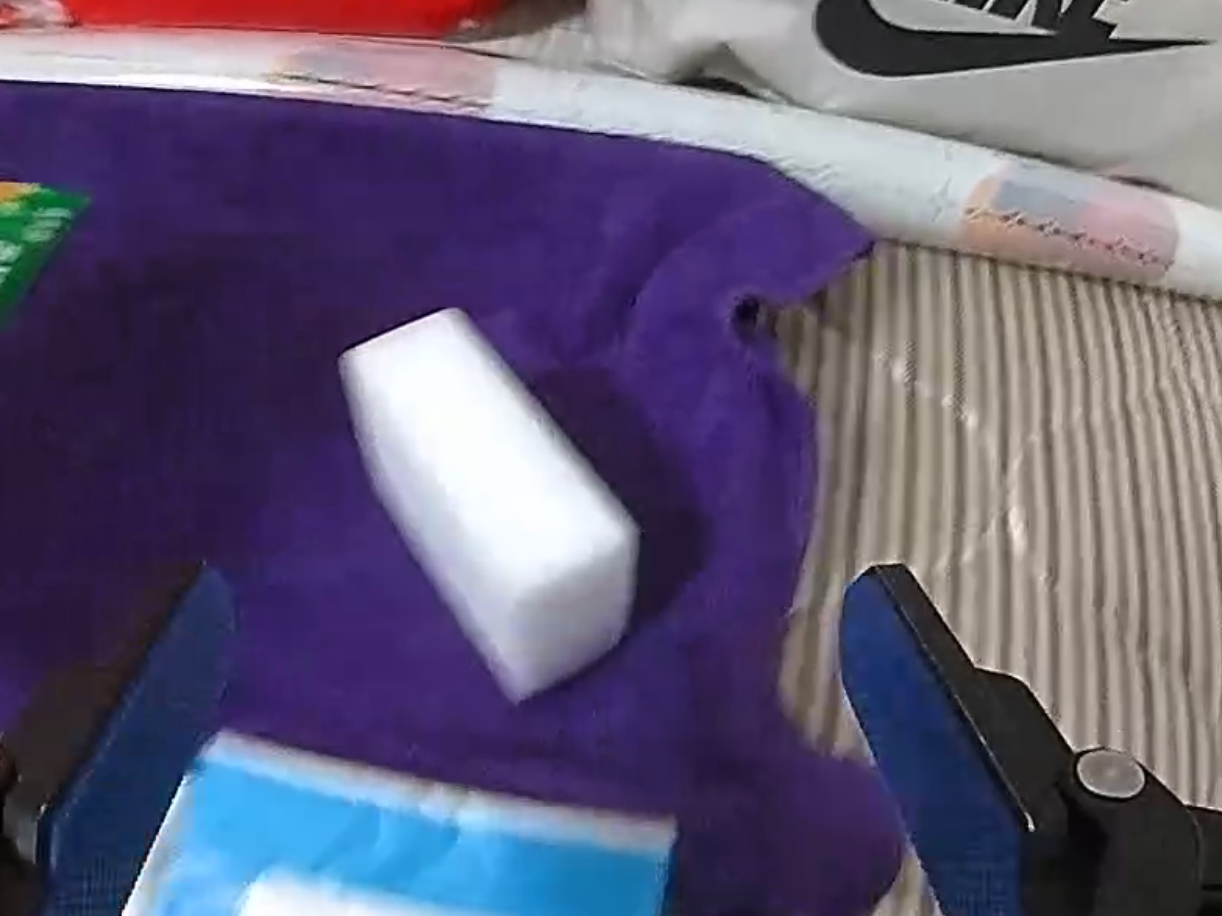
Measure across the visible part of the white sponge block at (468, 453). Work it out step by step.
Actual size: about 9.1 cm
Opposite edges: (390, 332), (600, 656)
Size in the image = sqrt((600 - 390)^2 + (656 - 332)^2) = 386 px
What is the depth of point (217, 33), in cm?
35.3
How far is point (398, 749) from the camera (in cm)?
20.2
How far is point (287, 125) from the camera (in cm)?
31.9
